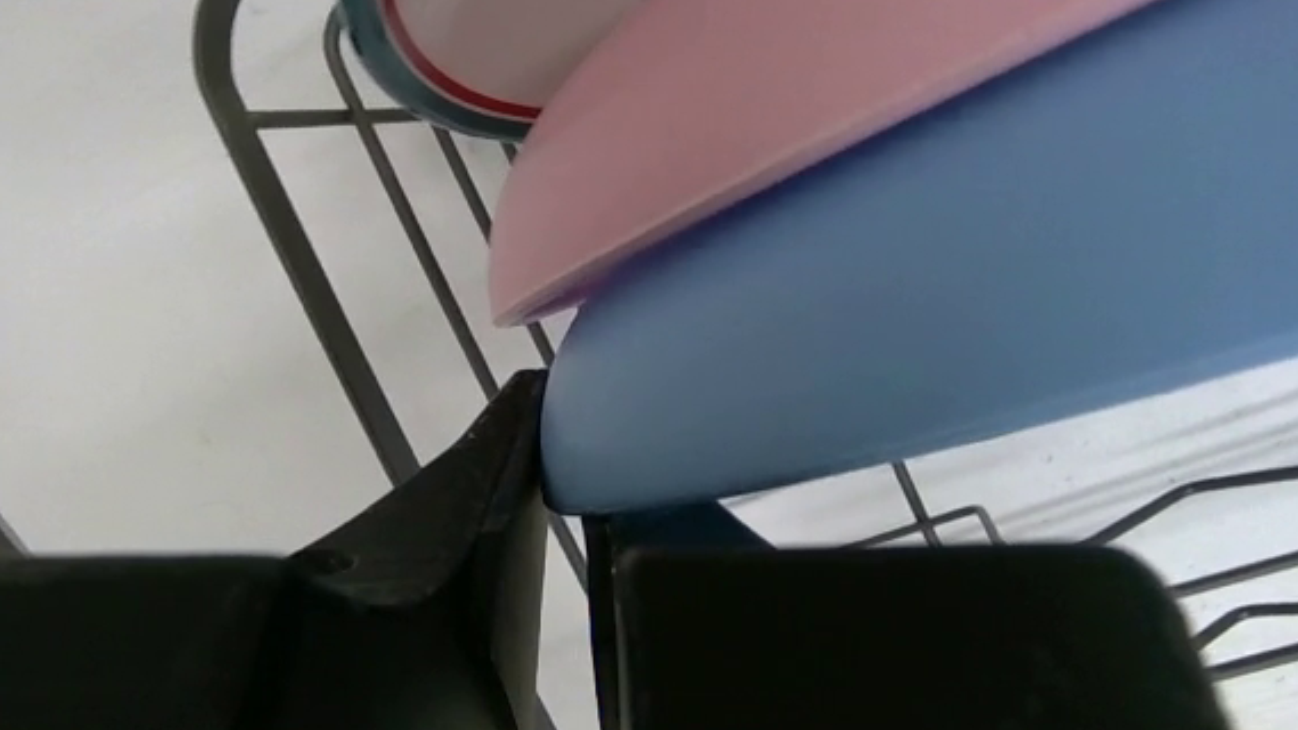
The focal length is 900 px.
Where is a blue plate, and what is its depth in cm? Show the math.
Position in the image: (961, 309)
Endpoints: (898, 128), (1038, 423)
Size in pixels = √((1038 − 898)² + (423 − 128)²) = 327 px
True size ≈ 2.7 cm
Depth = focal length × true size ÷ size in pixels = 900 × 2.7 ÷ 327 = 7.4 cm
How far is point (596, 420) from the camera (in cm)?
9.7
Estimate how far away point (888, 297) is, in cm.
7.6
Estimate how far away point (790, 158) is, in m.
0.080
